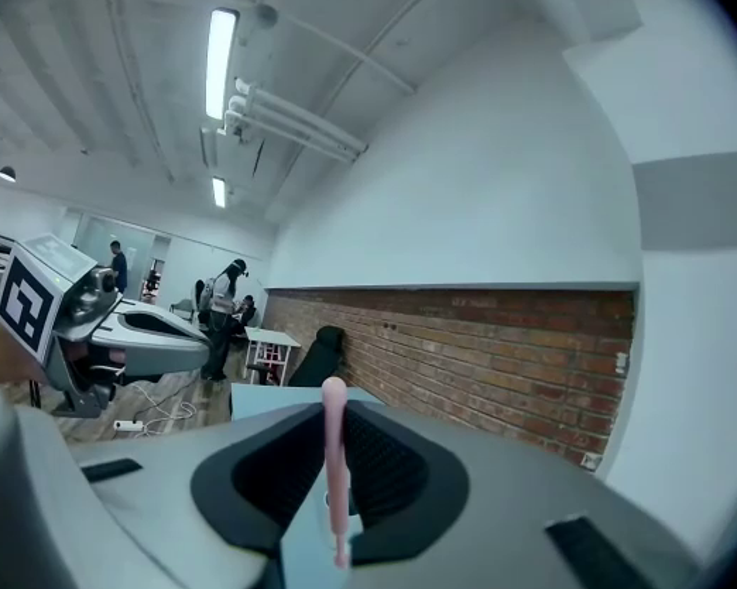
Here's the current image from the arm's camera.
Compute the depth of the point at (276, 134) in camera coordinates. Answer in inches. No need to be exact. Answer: 79 in
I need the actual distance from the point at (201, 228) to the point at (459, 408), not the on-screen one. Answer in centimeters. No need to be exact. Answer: 516 cm
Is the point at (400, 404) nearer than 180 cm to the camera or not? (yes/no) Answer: Yes
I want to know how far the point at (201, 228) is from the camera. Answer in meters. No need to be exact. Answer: 3.57 m
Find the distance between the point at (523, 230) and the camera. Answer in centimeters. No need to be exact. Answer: 63 cm
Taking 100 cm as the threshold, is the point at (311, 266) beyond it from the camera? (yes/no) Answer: Yes
